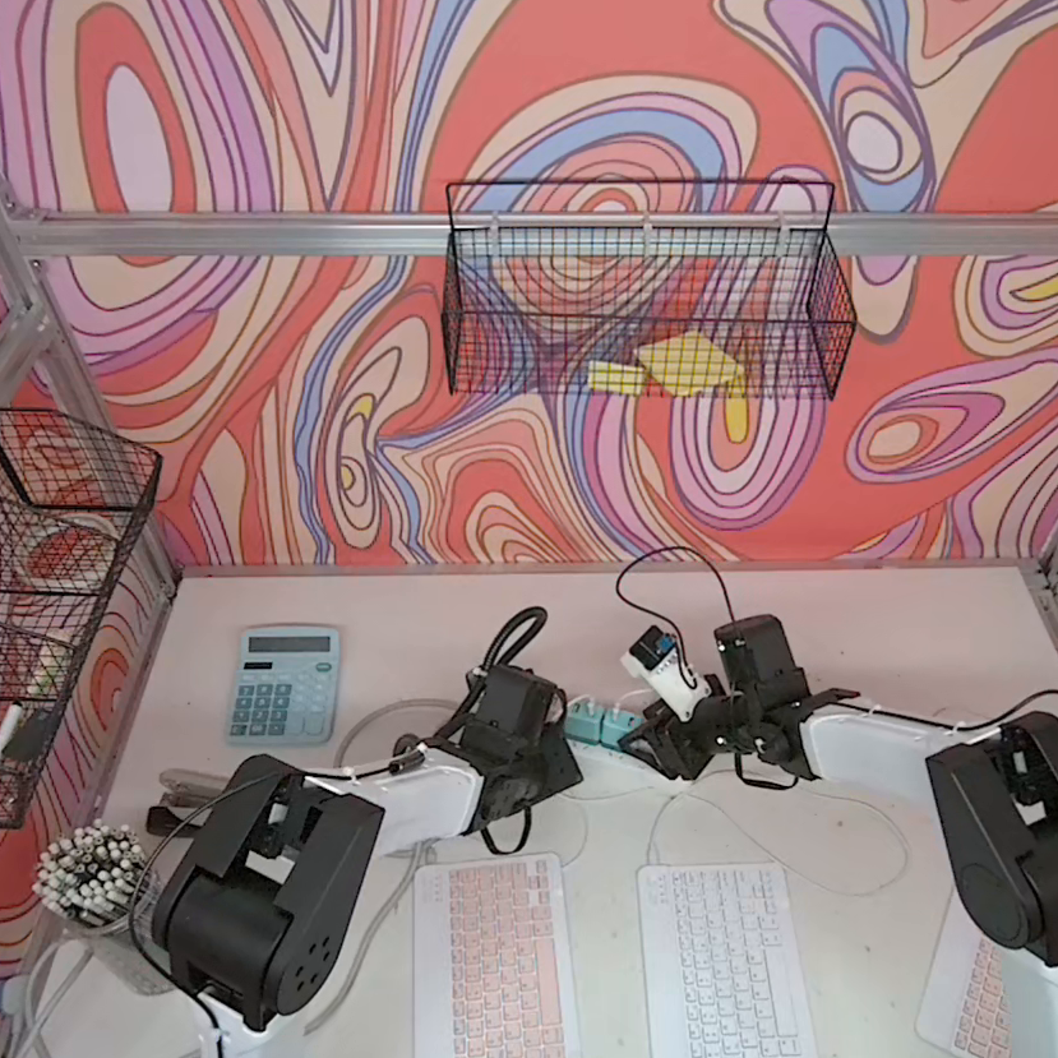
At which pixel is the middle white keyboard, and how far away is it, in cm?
(731, 1016), 86.4 cm
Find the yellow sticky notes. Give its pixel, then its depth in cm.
(691, 360), 92.6 cm
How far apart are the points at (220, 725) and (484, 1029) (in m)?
0.463
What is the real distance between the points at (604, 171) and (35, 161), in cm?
53.1
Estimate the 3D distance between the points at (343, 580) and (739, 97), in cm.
73.1
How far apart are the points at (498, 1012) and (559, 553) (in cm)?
62.1
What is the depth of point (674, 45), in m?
0.820
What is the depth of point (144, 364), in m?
1.033
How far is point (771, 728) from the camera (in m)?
0.799
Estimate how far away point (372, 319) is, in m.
1.011
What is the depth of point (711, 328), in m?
1.029
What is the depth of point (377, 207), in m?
0.920
